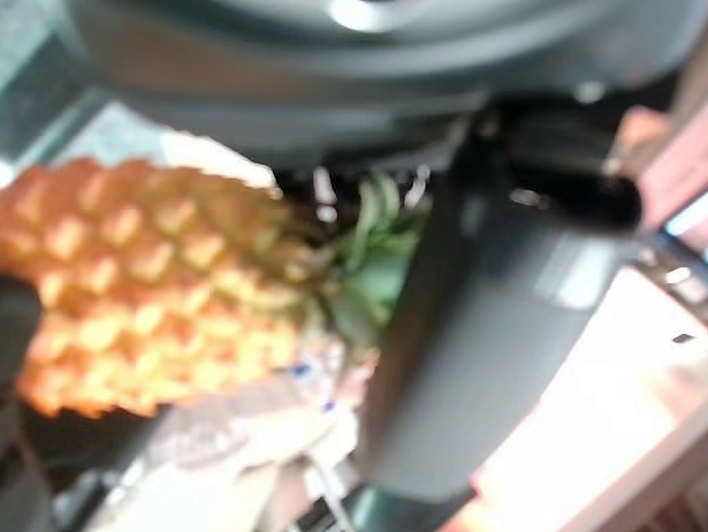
The direct distance between the surface at (x=575, y=200) and the surface at (x=444, y=471) works out to 85 millimeters.
The direct distance between the surface at (x=362, y=354) and the surface at (x=273, y=207) works out to 74 millimeters.
The direct distance between the surface at (x=423, y=10) and the surface at (x=418, y=455) works out to 98 millimeters.
